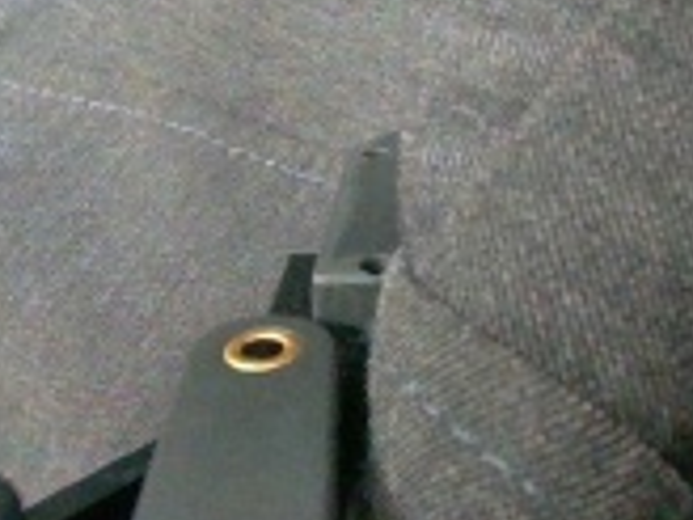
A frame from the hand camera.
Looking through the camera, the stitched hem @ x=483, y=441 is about 6.2 cm away.
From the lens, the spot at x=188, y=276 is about 11.3 cm away.
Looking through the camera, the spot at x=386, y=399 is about 6.6 cm away.
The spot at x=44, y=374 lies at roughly 11.9 cm from the camera.
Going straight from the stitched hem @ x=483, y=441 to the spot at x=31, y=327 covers 7.6 cm.
